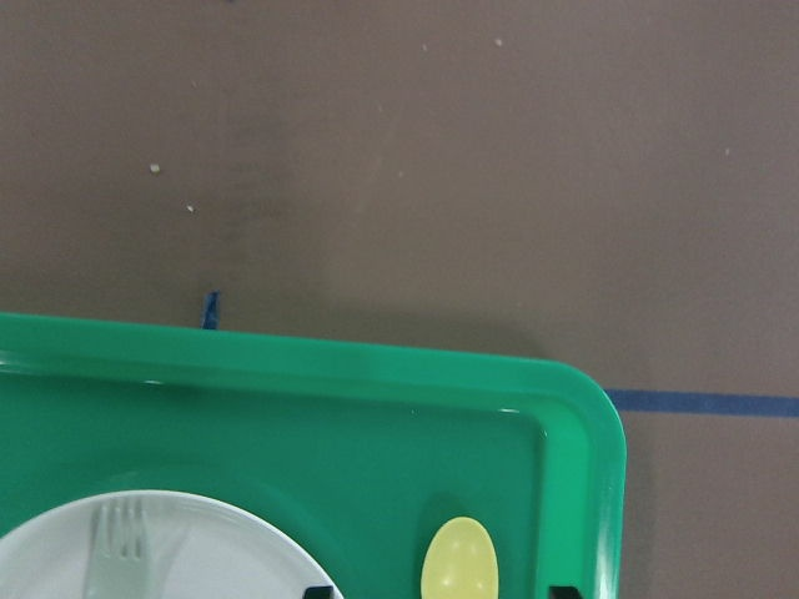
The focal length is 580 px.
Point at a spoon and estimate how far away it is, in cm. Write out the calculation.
Position in the image: (458, 570)
Opposite edges: (426, 557), (495, 557)
Span in pixels = 495 - 426 = 69 px
Actual span ≈ 3.0 cm
Distance = focal length × actual span / span in pixels = 580 × 3.0 / 69 = 25.2 cm
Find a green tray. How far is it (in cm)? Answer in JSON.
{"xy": [356, 446], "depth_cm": 25.6}
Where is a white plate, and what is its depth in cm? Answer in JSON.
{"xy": [231, 555], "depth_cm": 24.5}
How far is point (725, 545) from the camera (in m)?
0.268
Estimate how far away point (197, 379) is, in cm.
24.7
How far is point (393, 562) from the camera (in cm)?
25.4
